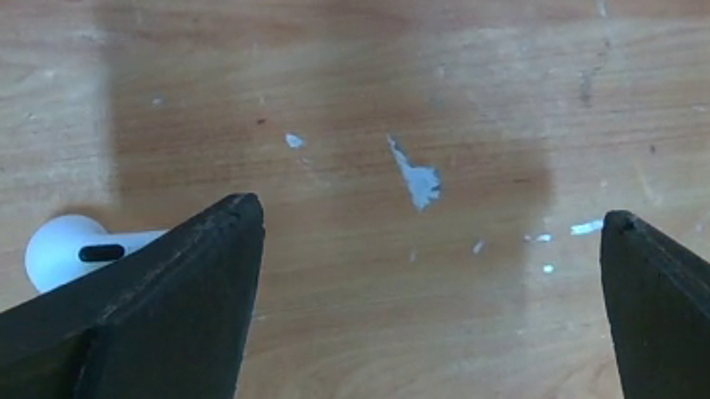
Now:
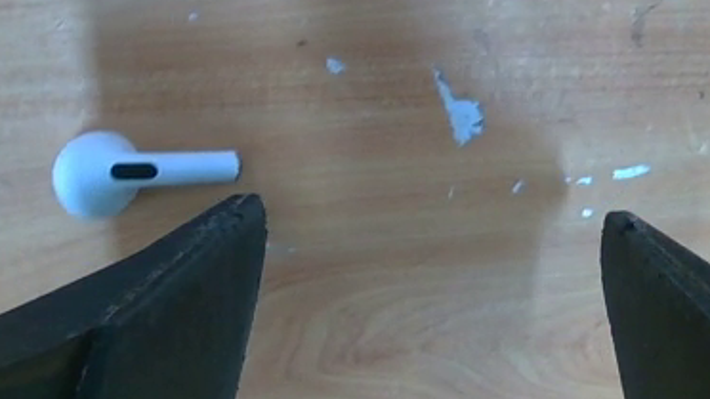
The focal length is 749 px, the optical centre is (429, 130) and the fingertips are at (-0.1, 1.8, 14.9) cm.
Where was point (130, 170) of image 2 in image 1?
[98, 252]
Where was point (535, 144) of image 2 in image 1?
[493, 204]
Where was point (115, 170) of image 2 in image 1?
[83, 253]
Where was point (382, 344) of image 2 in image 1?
out of view
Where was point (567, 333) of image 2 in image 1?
[537, 387]
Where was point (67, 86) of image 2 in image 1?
[38, 173]
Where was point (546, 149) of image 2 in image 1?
[504, 209]
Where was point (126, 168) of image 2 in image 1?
[94, 250]
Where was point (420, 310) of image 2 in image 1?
[390, 371]
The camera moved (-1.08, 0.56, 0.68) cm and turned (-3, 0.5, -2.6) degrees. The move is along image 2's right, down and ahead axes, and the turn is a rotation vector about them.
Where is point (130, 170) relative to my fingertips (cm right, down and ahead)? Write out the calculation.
In image 1: (98, 252)
Lens distortion: small
Corrected for the turn = (98, 252) rotated by (3, -0.5, 2.6) degrees = (88, 197)
Parallax in x = 88 - 130 = -42 px
Pixels from centre = 88 - 429 = -341 px
Depth = (focal length * move right - pixels from centre * move ahead) / parallax = (749 * (-1.08) - (-341) * 0.68) / (-42) = (-808.92 - (-231.88)) / (-42) = -577.04 / (-42) = 13.7 cm
Right of the camera = (x - centre x) * depth / focal length = (130 - 429) * 13.7 / 749 = -5.5 cm
Down from the camera = (y - centre y) * depth / focal length = (170 - 130) * 13.7 / 749 = 0.7 cm
From the fingertips = (right, down, depth) - fingertips = (-5.5, 0.7, 13.7) - (-0.1, 1.8, 14.9) = (-5.4, -1.1, -1.2) cm
Between the fingers? no
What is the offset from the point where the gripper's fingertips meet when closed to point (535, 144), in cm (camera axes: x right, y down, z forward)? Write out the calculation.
In image 1: (493, 204)
Lens distortion: small
Corrected for the turn = (493, 204) rotated by (3, -0.5, 2.6) degrees = (484, 167)
Parallax in x = 484 - 535 = -51 px
Pixels from centre = 484 - 429 = 55 px
Depth = (focal length * move right - pixels from centre * move ahead) / parallax = (749 * (-1.08) - 55 * 0.68) / (-51) = (-808.92 - 37.4) / (-51) = -846.32 / (-51) = 16.6 cm
Right of the camera = (x - centre x) * depth / focal length = (535 - 429) * 16.6 / 749 = 2.3 cm
Down from the camera = (y - centre y) * depth / focal length = (144 - 130) * 16.6 / 749 = 0.3 cm
From the fingertips = (right, down, depth) - fingertips = (2.3, 0.3, 16.6) - (-0.1, 1.8, 14.9) = (2.4, -1.5, 1.7) cm
Between the fingers? no
